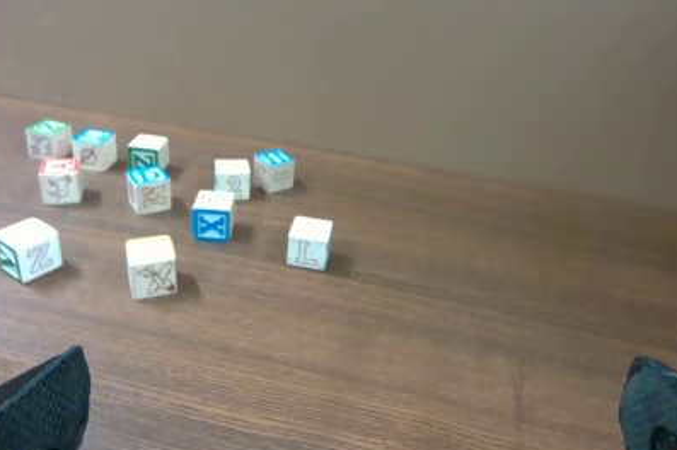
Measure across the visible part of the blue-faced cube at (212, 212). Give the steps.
True size: about 4.0 cm
Edges: (211, 241), (214, 192)
Size in the image = sqrt((214 - 211)^2 + (241 - 192)^2) = 49 px
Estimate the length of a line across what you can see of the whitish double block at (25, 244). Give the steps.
True size: about 4.0 cm
Edges: (17, 222), (38, 276)
Size in the image = sqrt((38 - 17)^2 + (276 - 222)^2) = 58 px
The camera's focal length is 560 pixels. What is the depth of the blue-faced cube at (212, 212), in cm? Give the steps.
Distance = focal length * true size / size in the image = 560 * 4.0 / 49 = 45.7 cm
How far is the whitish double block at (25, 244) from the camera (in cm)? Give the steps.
Distance = focal length * true size / size in the image = 560 * 4.0 / 58 = 38.6 cm
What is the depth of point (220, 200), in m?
0.45
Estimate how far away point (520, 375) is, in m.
0.35
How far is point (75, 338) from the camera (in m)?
0.34
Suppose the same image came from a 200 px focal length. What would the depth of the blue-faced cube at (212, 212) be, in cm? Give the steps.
Distance = focal length * true size / size in the image = 200 * 4.0 / 49 = 16.3 cm
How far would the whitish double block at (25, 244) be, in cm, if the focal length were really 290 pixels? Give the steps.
Distance = focal length * true size / size in the image = 290 * 4.0 / 58 = 20.0 cm
